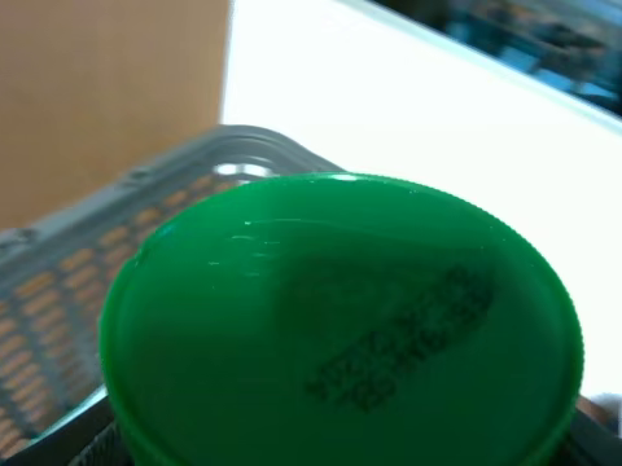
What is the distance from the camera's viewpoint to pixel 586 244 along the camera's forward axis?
1.776 feet

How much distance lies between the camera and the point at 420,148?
2.015 ft

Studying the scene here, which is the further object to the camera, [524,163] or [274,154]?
[524,163]

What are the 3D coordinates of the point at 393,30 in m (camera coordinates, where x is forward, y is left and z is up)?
(0.557, -0.110, 0.271)

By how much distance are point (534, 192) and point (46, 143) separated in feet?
2.042

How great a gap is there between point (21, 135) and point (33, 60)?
0.280 feet

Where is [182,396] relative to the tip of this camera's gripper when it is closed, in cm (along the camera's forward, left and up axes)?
(-2.9, 2.3, 0.8)

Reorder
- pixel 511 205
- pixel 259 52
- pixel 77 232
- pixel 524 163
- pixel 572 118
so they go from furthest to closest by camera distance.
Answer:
pixel 259 52
pixel 511 205
pixel 524 163
pixel 572 118
pixel 77 232

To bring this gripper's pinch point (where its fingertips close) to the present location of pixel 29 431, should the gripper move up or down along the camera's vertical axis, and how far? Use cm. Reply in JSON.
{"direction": "down", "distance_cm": 15.8}

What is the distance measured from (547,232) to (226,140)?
0.440 m

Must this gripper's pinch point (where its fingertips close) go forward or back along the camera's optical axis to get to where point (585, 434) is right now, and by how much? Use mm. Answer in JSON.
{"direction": "back", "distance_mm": 36}

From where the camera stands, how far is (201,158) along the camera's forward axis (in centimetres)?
45.2

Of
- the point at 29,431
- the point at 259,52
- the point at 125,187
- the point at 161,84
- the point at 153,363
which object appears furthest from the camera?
the point at 259,52

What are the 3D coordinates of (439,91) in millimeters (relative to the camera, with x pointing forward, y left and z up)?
(559, -174, 191)

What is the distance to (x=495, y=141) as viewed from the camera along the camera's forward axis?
54.7 cm

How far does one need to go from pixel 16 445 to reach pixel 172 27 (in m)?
0.542

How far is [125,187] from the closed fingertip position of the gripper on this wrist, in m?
0.343

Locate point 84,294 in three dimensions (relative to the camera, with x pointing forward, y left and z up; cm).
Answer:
(38.2, 20.2, -5.5)

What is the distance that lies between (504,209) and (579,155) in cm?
11.7

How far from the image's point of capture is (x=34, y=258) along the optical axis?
0.321 metres

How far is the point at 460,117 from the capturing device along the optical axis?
1.835 feet

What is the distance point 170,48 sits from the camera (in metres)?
0.623

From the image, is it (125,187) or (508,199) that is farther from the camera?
(508,199)

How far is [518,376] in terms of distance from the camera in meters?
0.066

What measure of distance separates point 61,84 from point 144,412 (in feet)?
1.800

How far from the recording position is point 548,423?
0.061 m

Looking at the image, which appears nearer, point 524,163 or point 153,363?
point 153,363
